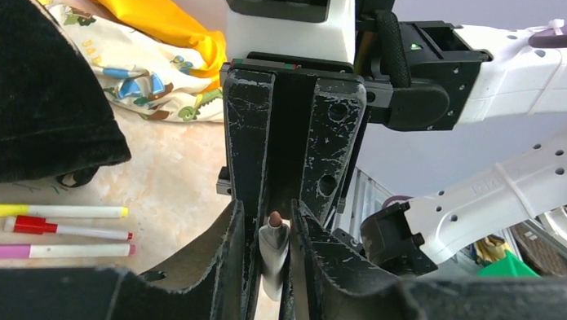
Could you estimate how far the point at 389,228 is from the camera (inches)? 16.4 in.
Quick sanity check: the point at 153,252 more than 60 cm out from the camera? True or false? False.
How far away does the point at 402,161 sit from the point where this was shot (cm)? 72.6 cm.
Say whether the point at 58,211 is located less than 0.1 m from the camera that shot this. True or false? False.
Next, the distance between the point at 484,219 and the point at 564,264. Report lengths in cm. 111.0 cm.
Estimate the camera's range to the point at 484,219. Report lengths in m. 0.369 m.
